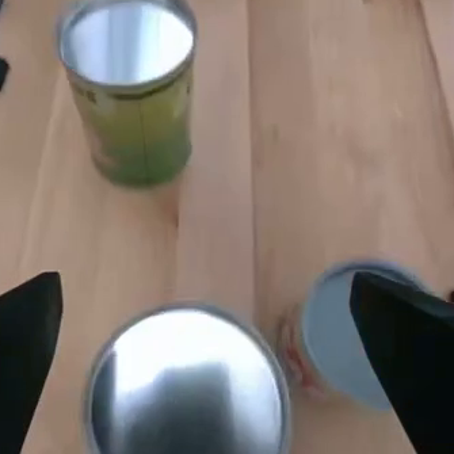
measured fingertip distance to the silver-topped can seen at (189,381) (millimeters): 53
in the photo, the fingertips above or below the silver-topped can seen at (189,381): above
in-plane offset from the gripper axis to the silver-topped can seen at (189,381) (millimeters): left 5, down 48
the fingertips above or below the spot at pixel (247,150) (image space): below
